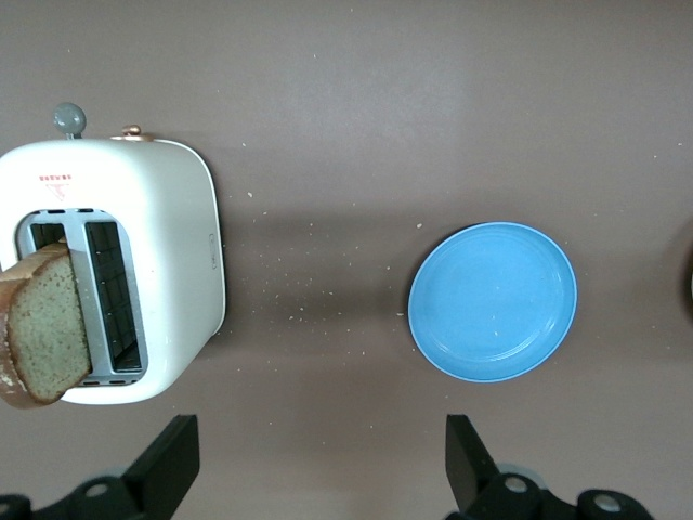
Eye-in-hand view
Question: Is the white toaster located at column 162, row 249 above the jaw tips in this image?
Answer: Yes.

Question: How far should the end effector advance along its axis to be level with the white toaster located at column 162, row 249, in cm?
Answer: 17.5 centimetres.

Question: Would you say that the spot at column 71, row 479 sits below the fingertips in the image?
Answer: Yes.

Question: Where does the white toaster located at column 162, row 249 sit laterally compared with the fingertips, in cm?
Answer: Left 13.9 centimetres.

